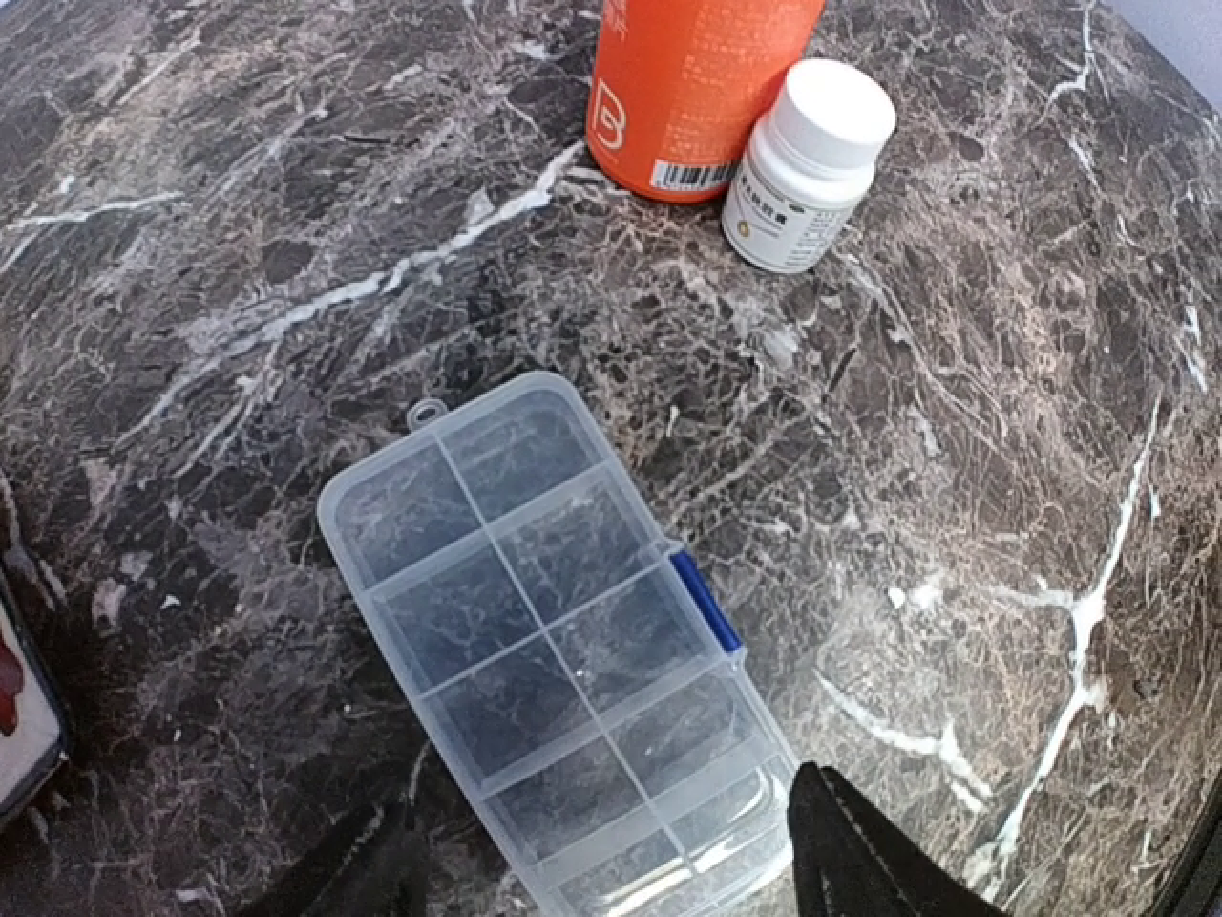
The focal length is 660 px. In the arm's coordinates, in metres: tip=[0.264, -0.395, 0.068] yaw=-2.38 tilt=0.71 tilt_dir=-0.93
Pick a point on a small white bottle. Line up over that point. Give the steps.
Small white bottle: at (804, 180)
Spot straight below the gripper: (586, 753)
Gap right in the picture ≈ 0.051 m
Gap up in the picture ≈ 0.131 m
Picture right, in the arm's axes = (cos(yaw), sin(yaw)) = (cos(-2.38), sin(-2.38)) = (-0.724, -0.690)
Picture up, in the arm's axes = (-sin(yaw), cos(yaw)) = (0.690, -0.724)
Move = gap right * picture right + gap up * picture up = 0.051 * (-0.724, -0.690) + 0.131 * (0.690, -0.724) = (0.053, -0.130) m
Goal = tip + move = (0.264, -0.395) + (0.053, -0.130) = (0.317, -0.525) m
Distance to move = sqrt(0.053^2 + (-0.130)^2) = 0.140 m
Lined up before moving (within 0.02 m)? 0.140 >= 0.02, so no
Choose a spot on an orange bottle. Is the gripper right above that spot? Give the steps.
Orange bottle: at (690, 71)
Spot straight below the gripper: (586, 753)
Gap right in the picture ≈ 0.022 m
Gap up in the picture ≈ 0.150 m
Picture right, in the arm's axes = (cos(yaw), sin(yaw)) = (cos(-2.38), sin(-2.38)) = (-0.724, -0.690)
Picture up, in the arm's axes = (-sin(yaw), cos(yaw)) = (0.690, -0.724)
Move = gap right * picture right + gap up * picture up = 0.022 * (-0.724, -0.690) + 0.150 * (0.690, -0.724) = (0.088, -0.124) m
Goal = tip + move = (0.264, -0.395) + (0.088, -0.124) = (0.352, -0.519) m
Distance to move = sqrt(0.088^2 + (-0.124)^2) = 0.152 m
Lined up (within 0.02 m)? 0.152 >= 0.02, so no
